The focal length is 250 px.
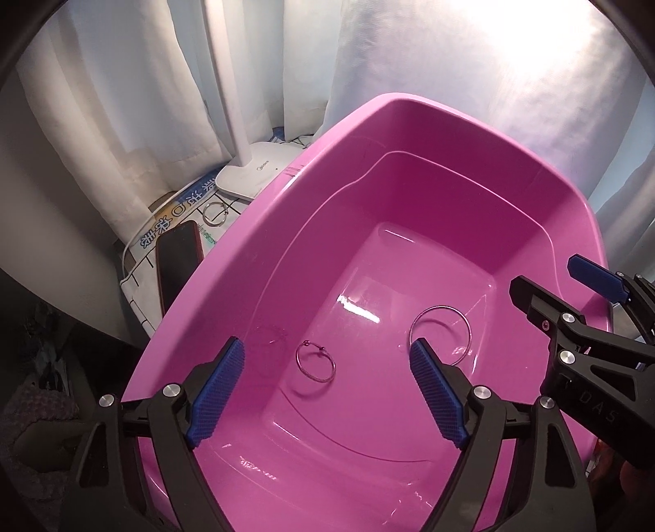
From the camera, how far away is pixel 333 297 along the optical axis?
0.952 ft

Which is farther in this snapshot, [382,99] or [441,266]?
[441,266]

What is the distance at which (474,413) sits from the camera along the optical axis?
0.206 feet

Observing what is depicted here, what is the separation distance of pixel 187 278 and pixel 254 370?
196 mm

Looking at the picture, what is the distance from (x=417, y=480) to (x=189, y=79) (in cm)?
56.7

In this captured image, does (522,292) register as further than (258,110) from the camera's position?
No

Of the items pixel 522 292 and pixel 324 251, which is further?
pixel 324 251

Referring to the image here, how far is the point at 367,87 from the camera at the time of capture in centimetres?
21.5

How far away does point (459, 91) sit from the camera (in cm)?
22.4

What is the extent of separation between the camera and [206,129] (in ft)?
1.011

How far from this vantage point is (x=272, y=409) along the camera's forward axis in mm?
235

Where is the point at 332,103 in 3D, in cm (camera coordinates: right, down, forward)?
(0.6, -20.5, 25.1)

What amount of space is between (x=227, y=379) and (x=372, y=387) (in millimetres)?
198

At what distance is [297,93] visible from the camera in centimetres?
34.1

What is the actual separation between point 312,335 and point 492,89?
36.8 centimetres

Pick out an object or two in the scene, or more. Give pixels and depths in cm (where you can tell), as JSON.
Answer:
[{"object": "pink tub", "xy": [262, 229], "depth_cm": 12.0}, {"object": "gridded cloth", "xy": [143, 282], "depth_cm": 30.6}, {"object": "larger hoop", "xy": [440, 334]}, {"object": "dark phone", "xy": [178, 258], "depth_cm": 31.8}, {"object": "smaller hoop", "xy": [315, 362]}, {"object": "lamp", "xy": [258, 172], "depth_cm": 37.5}]

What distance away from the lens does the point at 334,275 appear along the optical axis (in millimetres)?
274

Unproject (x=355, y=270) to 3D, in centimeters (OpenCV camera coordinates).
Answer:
(3.4, -0.4, 30.9)
